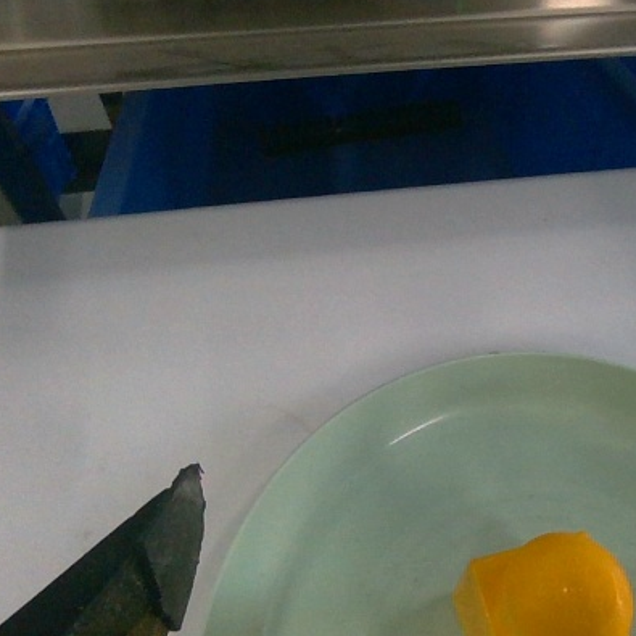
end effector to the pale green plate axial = 3 inches
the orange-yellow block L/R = right
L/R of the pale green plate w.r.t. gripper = right
